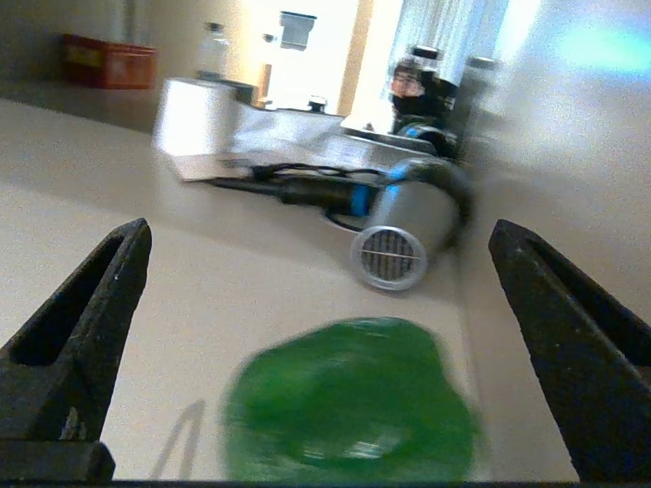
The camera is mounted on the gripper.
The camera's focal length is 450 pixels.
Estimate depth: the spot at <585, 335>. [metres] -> ~0.087 metres
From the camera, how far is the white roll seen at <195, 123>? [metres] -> ~0.555 metres
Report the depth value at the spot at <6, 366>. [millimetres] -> ~67 millimetres
